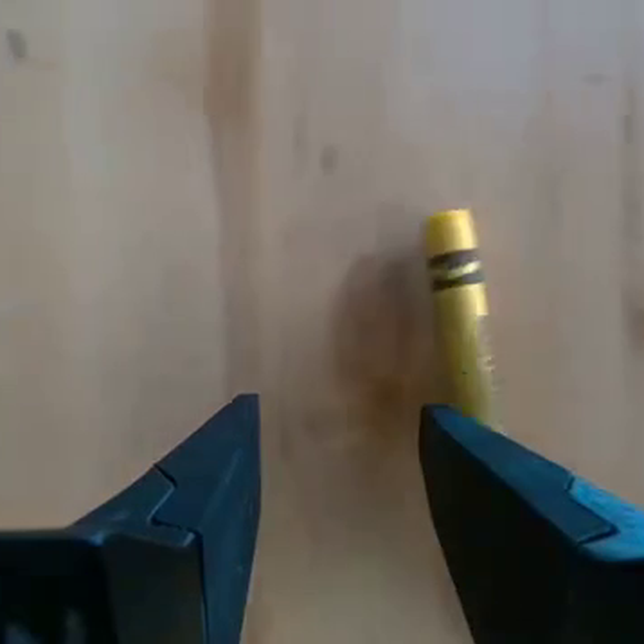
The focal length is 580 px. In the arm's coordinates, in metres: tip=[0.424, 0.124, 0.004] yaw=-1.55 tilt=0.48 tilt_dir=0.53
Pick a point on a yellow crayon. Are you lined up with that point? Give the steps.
Yellow crayon: pixel (452, 236)
Where the gripper would land: (363, 419)
Error right in the picture: about 0.017 m
Error up in the picture: about 0.036 m
Picture right, in the arm's axes = (cos(yaw), sin(yaw)) = (cos(-1.55), sin(-1.55)) = (0.021, -1.000)
Picture up, in the arm's axes = (-sin(yaw), cos(yaw)) = (1.000, 0.021)
Move = error right * picture right + error up * picture up = 0.017 * (0.021, -1.000) + 0.036 * (1.000, 0.021) = (0.036, -0.016) m
Goal = tip + move = (0.424, 0.124) + (0.036, -0.016) = (0.460, 0.108) m
Distance to move = sqrt(0.036^2 + (-0.016)^2) = 0.039 m
Lined up (within 0.02 m)? 0.039 >= 0.02, so no
